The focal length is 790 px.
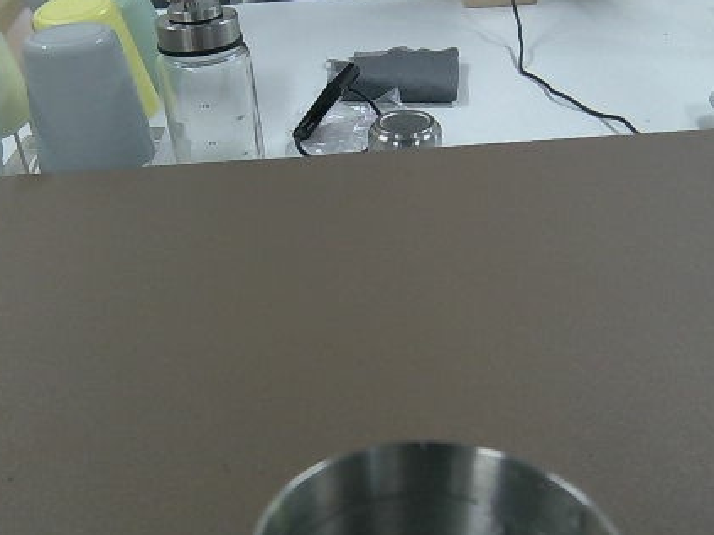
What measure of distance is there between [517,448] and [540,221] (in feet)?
0.479

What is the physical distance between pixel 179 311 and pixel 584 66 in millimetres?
622

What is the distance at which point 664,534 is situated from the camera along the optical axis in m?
0.235

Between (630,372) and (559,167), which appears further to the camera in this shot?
(559,167)

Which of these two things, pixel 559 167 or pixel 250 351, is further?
pixel 559 167

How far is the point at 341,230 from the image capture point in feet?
1.259

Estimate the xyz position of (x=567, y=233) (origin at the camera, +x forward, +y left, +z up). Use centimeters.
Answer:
(37.1, -9.9, 1.6)

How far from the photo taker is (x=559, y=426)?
0.272m

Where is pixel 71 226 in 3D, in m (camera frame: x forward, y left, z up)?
(0.399, 0.145, 0.021)

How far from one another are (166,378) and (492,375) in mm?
124

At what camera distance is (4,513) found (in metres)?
0.253

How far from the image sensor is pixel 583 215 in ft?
1.260

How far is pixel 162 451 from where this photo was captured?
27.2 centimetres

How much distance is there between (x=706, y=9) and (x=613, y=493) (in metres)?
0.869

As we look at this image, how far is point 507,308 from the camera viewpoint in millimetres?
327

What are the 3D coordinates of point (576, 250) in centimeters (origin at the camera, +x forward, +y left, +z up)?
(36.0, -10.0, 0.8)

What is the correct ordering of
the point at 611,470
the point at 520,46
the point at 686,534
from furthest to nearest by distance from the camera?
the point at 520,46
the point at 611,470
the point at 686,534

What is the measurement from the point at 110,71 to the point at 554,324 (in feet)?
1.023

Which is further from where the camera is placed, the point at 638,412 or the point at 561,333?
the point at 561,333

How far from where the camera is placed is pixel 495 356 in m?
0.303

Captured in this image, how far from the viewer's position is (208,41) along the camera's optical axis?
1.527 feet

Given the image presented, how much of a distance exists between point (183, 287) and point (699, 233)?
0.238 m

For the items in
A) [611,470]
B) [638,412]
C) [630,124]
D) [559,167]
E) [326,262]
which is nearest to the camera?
[611,470]
